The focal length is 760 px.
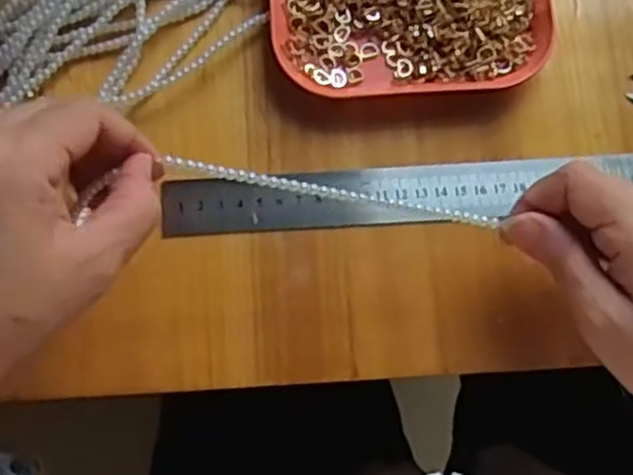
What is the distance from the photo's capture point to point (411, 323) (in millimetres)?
376

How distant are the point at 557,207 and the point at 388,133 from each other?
0.101 meters

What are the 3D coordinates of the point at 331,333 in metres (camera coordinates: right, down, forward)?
(0.007, 0.046, 0.375)

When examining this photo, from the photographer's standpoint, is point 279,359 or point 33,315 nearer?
point 33,315

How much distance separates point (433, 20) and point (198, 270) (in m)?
0.174

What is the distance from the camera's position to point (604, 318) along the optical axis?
0.306 m

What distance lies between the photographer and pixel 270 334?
374mm

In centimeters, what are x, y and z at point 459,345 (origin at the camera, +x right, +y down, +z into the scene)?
(7.0, 5.2, 37.3)

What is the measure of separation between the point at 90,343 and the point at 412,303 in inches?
6.22

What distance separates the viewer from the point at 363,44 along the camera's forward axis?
0.393 metres

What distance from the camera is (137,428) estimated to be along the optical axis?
0.701 m

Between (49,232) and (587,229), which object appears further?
(587,229)

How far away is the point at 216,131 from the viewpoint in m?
0.390

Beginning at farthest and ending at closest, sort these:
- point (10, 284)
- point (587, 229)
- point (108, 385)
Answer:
point (108, 385)
point (587, 229)
point (10, 284)

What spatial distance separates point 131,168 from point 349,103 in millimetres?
139

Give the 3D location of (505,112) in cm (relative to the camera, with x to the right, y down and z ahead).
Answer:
(9.8, -6.5, 39.4)

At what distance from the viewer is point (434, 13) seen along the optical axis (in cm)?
38.8

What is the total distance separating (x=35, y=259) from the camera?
0.253m

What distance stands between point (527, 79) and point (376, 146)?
0.085 metres

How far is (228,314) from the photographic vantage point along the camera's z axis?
1.230 feet

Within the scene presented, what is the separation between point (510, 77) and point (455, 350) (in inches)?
5.55

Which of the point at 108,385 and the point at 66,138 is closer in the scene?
the point at 66,138

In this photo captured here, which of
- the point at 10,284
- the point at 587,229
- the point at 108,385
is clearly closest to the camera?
the point at 10,284
